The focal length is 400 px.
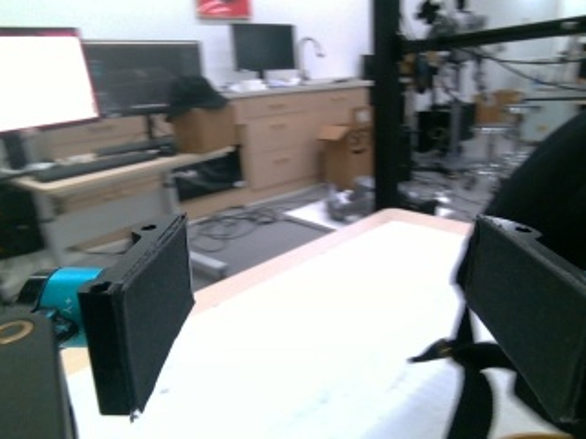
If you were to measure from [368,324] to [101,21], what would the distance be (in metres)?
2.947

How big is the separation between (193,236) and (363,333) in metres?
2.248

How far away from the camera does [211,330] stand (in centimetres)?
46.0

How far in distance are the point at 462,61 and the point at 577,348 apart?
420.6cm

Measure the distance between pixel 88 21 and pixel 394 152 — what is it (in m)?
2.292

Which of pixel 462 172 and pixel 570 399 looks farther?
pixel 462 172

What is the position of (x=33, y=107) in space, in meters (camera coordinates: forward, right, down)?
(1.485, -0.979, -0.425)

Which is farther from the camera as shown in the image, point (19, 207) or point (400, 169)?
point (19, 207)

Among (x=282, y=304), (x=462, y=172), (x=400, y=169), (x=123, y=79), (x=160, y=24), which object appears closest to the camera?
(x=282, y=304)

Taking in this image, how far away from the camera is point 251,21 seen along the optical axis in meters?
3.342

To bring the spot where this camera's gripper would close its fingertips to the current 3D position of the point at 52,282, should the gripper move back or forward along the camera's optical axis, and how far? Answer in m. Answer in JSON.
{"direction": "back", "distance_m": 0.034}

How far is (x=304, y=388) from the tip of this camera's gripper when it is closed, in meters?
0.289

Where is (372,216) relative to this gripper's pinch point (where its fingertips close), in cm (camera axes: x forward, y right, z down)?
(72.2, 15.8, -1.3)

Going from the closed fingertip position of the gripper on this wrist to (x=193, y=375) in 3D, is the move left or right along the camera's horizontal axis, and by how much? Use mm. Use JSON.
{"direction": "left", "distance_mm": 107}

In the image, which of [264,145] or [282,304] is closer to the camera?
[282,304]

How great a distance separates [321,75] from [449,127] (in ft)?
4.208

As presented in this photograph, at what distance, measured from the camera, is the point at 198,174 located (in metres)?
2.983

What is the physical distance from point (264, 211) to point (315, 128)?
0.940 meters

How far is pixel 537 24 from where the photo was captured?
1.061 metres

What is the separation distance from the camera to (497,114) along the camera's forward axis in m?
3.558

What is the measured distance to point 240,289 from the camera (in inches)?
21.82

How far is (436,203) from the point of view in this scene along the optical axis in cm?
233.5

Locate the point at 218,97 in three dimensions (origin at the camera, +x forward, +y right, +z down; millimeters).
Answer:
(1729, -324, -531)

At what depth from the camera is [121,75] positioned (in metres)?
1.778

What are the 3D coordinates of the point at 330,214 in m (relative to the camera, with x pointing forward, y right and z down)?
(2.625, 0.246, -0.030)

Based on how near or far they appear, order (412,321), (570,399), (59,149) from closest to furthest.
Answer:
(570,399), (412,321), (59,149)

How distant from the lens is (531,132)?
3387 millimetres
